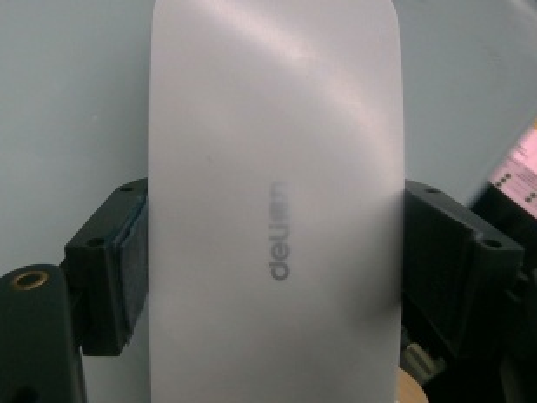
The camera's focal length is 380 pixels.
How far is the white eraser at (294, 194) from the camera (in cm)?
9.3
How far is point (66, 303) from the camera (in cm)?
6.3
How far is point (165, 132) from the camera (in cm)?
9.1
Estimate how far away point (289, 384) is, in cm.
9.2
